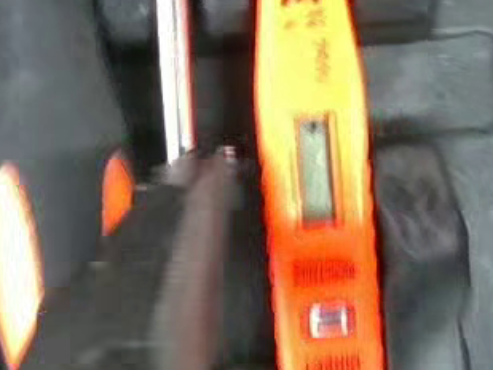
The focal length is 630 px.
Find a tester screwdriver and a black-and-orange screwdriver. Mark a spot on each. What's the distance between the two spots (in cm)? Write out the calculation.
Tester screwdriver: at (311, 150), depth ≈ 10.2 cm
Black-and-orange screwdriver: at (31, 214), depth ≈ 9.3 cm
Offset across the image ≈ 4.3 cm
Depth offset = 10.2 − 9.3 = 0.9 cm
Distance = √(offset across the image² + depth offset²) = √(4.3² + 0.9²) = 4.4 cm
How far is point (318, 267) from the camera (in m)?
0.102
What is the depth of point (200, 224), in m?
0.091
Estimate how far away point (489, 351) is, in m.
0.120
